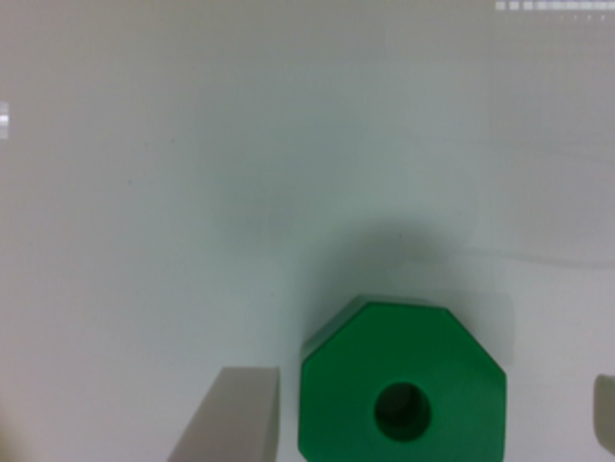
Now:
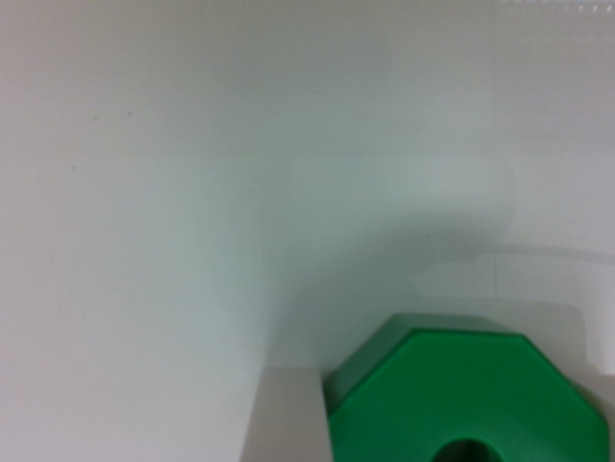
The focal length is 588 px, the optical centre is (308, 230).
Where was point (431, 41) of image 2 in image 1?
[400, 87]
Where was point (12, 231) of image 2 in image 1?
[81, 232]
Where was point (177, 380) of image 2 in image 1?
[206, 345]
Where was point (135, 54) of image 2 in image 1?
[174, 97]
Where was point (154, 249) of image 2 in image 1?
[189, 245]
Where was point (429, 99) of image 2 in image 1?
[398, 131]
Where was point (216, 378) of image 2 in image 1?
[235, 343]
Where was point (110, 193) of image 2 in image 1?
[155, 203]
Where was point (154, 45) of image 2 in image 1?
[189, 90]
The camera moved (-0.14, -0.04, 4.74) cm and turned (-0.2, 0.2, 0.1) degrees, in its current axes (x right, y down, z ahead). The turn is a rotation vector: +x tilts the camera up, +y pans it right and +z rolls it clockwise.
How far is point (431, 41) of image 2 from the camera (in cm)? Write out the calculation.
Match in image 1: (400, 87)
Lens distortion: small
Without the rotation = (400, 87) rotated by (0.2, -0.2, -0.1) degrees = (398, 85)
Shift in y = 85 - 41 = 44 px
Pixels from centre = 85 - 230 = -145 px
Depth = (focal length * move down - pixels from centre * move ahead) / shift = (588 * (-0.04) - (-145) * 4.74) / 44 = (-23.52 - (-687.3)) / 44 = 663.78 / 44 = 15.1 cm
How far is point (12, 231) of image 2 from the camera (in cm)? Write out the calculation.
Match in image 1: (81, 232)
Lens distortion: small
Without the rotation = (81, 232) rotated by (0.2, -0.2, -0.1) degrees = (79, 230)
Shift in x = 79 - 12 = 67 px
Pixels from centre = 79 - 308 = -229 px
Depth = (focal length * move right - pixels from centre * move ahead) / shift = (588 * (-0.14) - (-229) * 4.74) / 67 = (-82.32 - (-1085.46)) / 67 = 1003.14 / 67 = 15.0 cm
